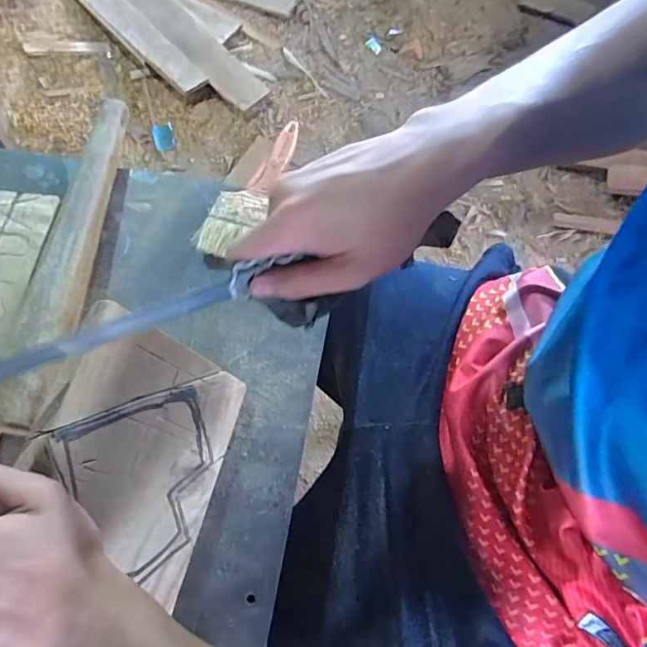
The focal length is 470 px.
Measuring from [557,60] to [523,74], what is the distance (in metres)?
0.02

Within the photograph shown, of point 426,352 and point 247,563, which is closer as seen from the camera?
point 247,563

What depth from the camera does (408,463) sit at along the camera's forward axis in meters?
0.42

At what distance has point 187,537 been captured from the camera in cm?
34.0

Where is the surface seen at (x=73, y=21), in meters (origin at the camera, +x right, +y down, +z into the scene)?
(-0.872, -1.036, 1.637)

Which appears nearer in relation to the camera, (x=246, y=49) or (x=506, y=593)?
(x=506, y=593)

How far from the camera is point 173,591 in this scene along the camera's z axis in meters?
0.32

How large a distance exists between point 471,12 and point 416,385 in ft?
5.67

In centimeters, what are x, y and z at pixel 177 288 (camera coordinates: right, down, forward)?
(-14.3, -3.1, 44.5)

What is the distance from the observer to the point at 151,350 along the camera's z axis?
326 mm

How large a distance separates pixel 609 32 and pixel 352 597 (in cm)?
44.0

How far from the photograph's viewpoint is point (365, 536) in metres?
0.41

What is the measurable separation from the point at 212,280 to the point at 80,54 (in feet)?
5.31

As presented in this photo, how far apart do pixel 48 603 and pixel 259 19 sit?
1.94 meters

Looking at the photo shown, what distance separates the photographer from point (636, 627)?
0.32m

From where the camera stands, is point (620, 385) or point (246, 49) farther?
point (246, 49)

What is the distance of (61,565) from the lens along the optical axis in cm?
22.6

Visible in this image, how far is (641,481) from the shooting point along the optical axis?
1.044 feet

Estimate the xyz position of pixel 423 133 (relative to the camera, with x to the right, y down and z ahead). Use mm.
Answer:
(54, -104, 279)

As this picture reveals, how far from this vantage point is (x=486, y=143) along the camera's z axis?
0.906 feet

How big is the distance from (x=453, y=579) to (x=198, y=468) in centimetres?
22.1

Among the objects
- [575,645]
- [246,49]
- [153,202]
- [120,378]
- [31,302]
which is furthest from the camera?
[246,49]

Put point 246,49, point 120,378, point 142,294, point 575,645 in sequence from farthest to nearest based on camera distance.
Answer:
1. point 246,49
2. point 142,294
3. point 575,645
4. point 120,378
